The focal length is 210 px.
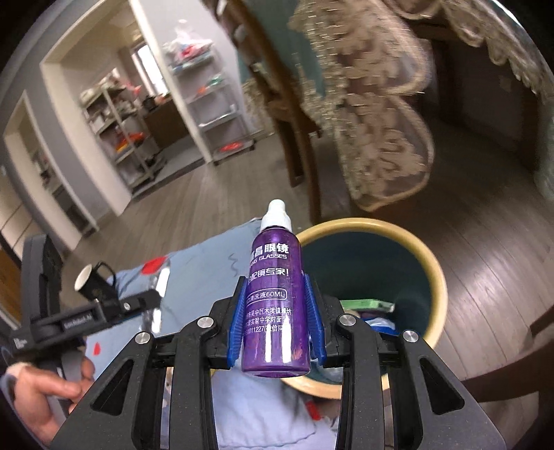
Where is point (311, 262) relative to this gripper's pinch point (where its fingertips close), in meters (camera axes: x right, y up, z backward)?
(0.056, -0.022, -0.227)

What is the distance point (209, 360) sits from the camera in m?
0.064

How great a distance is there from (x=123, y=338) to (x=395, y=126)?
60.4 centimetres

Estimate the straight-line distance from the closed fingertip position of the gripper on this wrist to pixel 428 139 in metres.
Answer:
0.216

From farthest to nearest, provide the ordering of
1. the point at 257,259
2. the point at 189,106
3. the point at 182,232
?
the point at 189,106, the point at 182,232, the point at 257,259

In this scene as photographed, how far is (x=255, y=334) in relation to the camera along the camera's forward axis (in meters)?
0.087

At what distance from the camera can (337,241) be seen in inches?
13.45

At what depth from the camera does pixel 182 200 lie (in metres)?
1.311

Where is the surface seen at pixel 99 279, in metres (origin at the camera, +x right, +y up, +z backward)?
(-0.451, -0.130, -0.386)

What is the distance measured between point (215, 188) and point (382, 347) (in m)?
1.290

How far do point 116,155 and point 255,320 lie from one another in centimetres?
262.2

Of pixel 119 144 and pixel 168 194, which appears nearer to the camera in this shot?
pixel 168 194

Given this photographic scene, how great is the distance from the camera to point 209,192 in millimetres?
1235

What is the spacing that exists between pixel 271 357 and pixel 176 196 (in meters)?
1.546

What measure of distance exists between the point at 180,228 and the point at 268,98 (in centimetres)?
77.1

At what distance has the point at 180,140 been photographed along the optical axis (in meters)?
3.043

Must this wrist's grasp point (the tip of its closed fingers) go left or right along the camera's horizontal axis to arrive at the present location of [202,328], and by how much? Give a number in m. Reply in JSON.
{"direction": "left", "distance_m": 0.030}

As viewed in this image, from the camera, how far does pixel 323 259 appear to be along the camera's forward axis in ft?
1.175

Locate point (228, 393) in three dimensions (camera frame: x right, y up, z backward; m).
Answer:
(-0.065, -0.219, -0.216)

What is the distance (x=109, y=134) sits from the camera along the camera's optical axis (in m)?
1.772

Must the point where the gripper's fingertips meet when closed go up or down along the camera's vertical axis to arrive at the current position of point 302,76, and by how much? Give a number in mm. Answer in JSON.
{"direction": "up", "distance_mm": 308}

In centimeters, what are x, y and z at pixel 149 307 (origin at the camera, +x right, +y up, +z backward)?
(-12.0, -7.4, -16.4)

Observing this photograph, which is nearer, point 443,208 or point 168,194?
point 443,208

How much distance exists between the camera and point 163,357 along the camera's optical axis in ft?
0.201

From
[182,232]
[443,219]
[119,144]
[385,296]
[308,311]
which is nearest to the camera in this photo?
[308,311]

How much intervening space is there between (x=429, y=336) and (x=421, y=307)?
0.249 ft

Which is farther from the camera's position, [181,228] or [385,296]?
[181,228]
